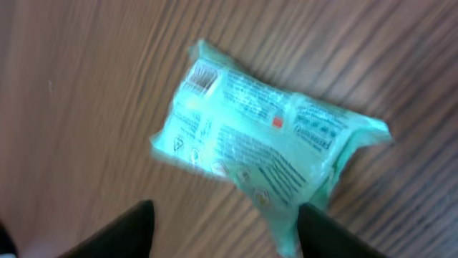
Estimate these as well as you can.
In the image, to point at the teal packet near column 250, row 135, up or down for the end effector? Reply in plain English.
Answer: The answer is up.
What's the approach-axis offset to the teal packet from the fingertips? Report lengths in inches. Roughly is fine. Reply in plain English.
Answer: Around 2 in forward.
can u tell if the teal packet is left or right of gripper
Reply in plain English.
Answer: Right!
